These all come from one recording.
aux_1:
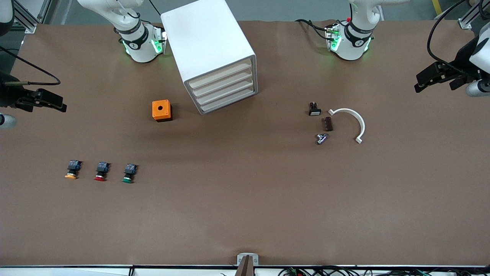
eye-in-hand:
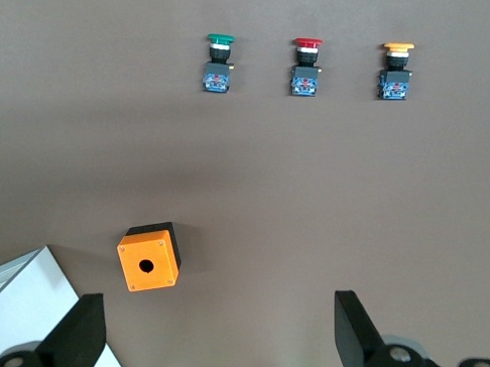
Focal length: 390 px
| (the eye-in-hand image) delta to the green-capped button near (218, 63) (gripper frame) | 2cm left, 15cm up, 40cm forward |
